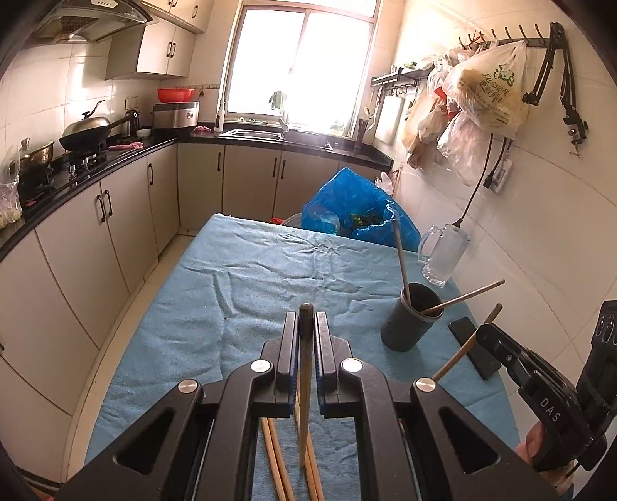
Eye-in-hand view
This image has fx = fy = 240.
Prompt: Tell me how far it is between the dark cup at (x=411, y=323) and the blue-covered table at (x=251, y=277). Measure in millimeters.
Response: 306mm

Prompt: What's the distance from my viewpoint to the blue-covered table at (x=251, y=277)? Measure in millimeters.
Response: 458mm

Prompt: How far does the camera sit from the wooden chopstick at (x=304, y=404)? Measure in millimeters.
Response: 125mm

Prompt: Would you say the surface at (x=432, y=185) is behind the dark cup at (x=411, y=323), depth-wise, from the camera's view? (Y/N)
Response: Y

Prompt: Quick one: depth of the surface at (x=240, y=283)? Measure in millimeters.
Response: 441mm

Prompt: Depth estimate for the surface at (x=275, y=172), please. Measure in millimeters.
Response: 1451mm

